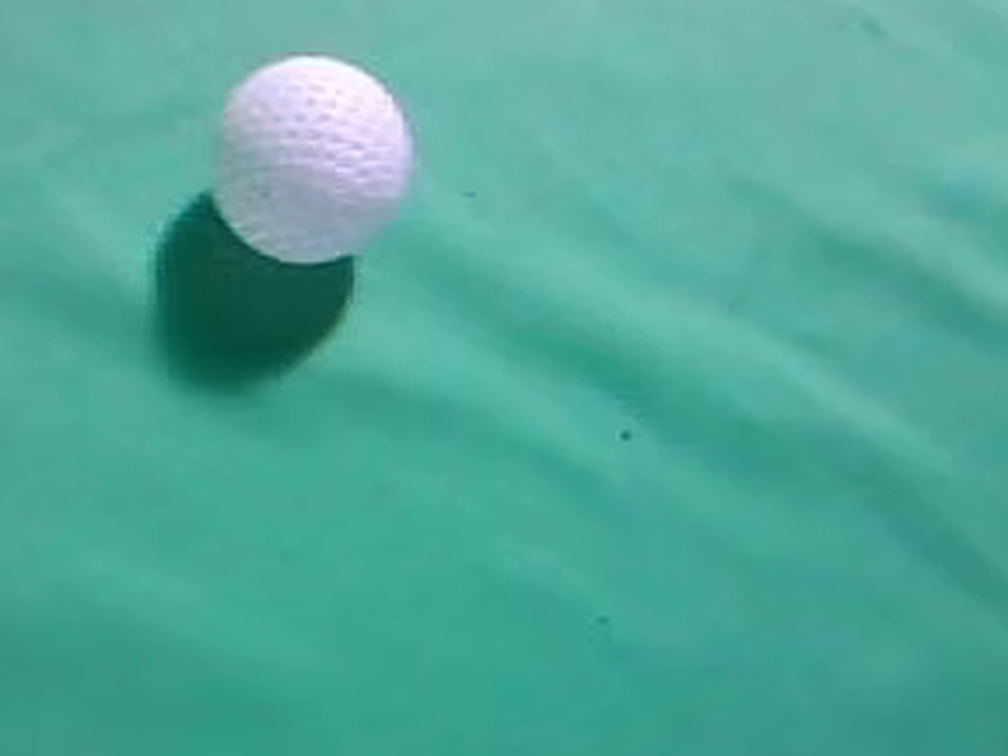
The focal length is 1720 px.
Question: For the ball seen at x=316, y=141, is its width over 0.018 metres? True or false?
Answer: true

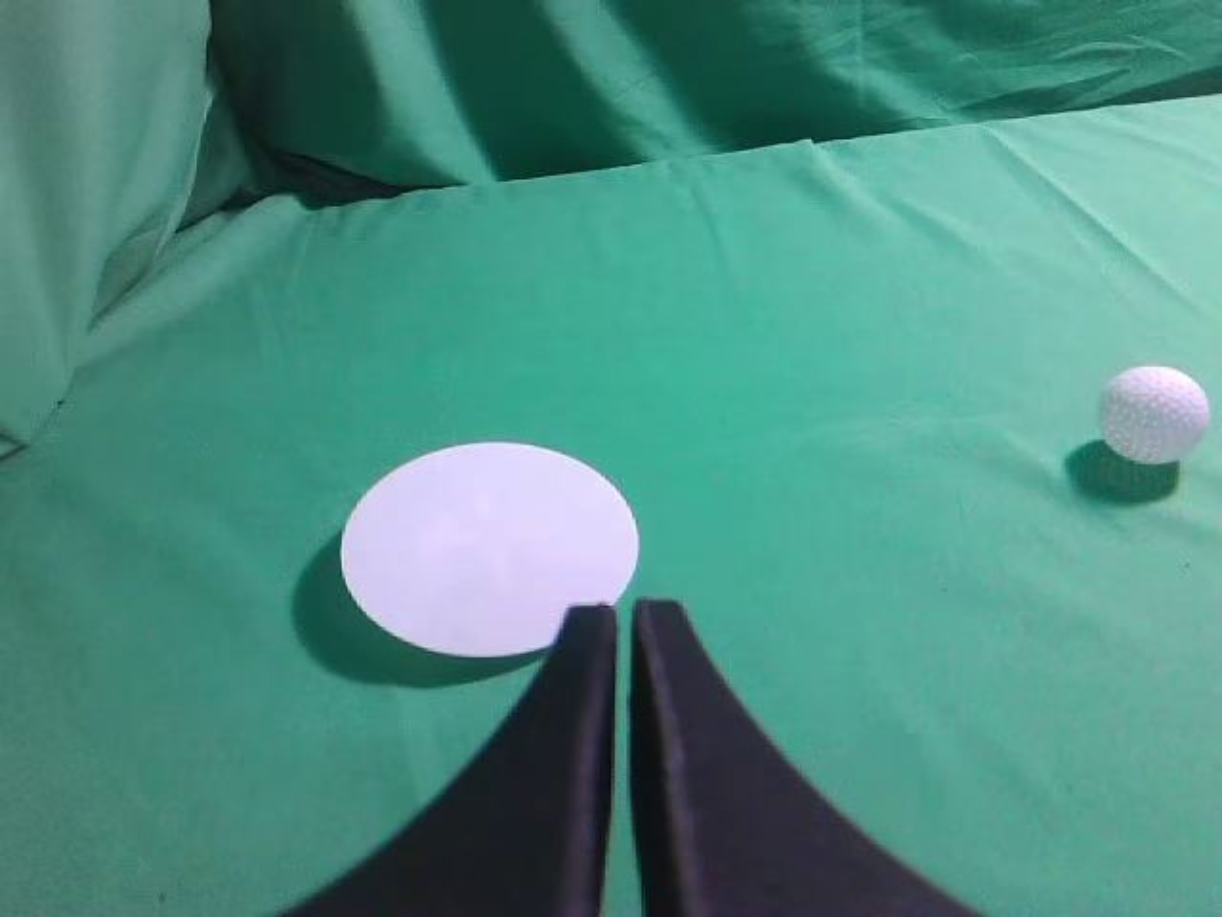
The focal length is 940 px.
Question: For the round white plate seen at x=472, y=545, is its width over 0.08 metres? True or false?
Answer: true

